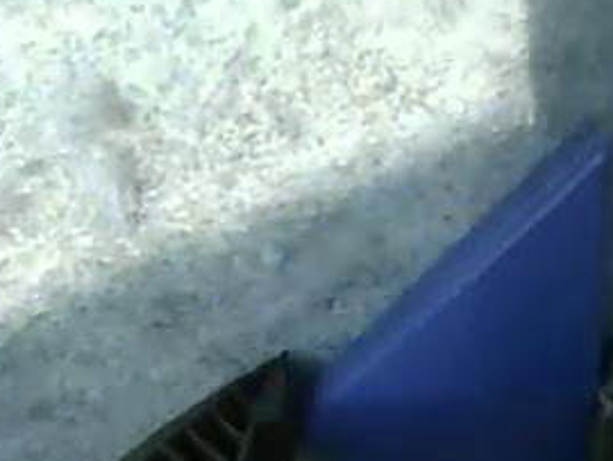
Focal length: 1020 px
Q1. Range to the point at (407, 107), in millimetres?
A1. around 105 mm

Q2. Range to the point at (500, 330), in millimetres?
A2. around 110 mm

Q3. Range to the point at (103, 262), in millimetres?
A3. around 114 mm

Q4. Range to the blue triangle seen at (493, 403), in millimetres?
A4. around 114 mm

Q5. Range to the point at (536, 51), in millimetres?
A5. around 101 mm

Q6. Range to the point at (570, 53), in millimetres?
A6. around 101 mm

